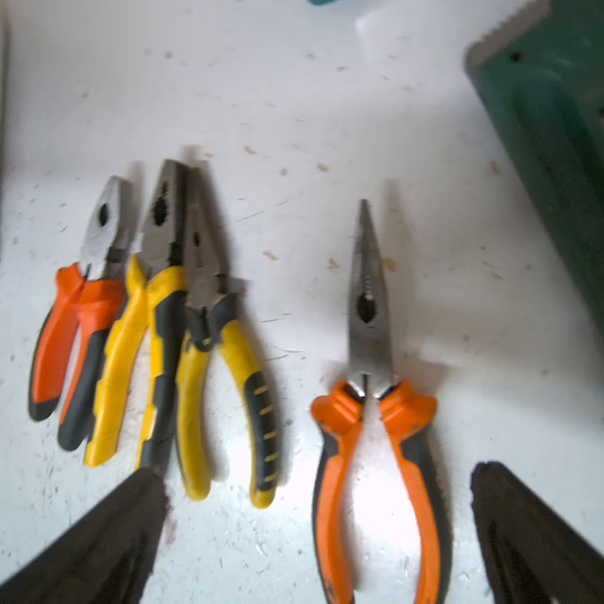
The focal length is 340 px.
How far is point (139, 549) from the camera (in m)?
0.09
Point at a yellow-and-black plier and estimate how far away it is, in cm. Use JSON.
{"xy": [212, 300], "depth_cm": 17.0}
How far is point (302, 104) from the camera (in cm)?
16.3
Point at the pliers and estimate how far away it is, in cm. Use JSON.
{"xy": [373, 382], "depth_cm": 13.8}
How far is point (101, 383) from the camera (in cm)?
19.2
